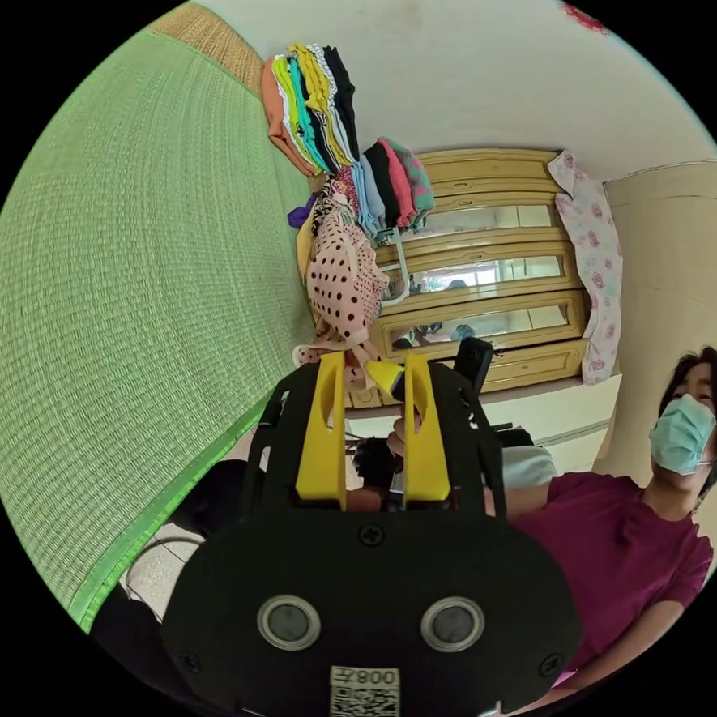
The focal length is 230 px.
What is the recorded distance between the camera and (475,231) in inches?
80.51

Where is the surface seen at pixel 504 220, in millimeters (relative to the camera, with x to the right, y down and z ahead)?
(1597, -1551, 1935)

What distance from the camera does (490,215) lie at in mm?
1947

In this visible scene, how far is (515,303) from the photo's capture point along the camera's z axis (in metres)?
2.271

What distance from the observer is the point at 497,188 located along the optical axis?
5.760 feet

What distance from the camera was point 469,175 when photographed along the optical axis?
1.787 metres

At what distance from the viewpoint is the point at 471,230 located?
6.777 feet

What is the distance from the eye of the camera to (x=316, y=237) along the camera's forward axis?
912 millimetres

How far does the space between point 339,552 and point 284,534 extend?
15 mm

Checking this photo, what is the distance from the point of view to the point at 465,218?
203.1 cm

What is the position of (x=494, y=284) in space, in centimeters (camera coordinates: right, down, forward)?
(156.1, -86.5, 226.0)

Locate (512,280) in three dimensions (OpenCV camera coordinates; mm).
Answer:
(1786, -925, 2196)

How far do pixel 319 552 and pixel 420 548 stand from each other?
0.081 ft

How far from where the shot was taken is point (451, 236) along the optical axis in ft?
6.960
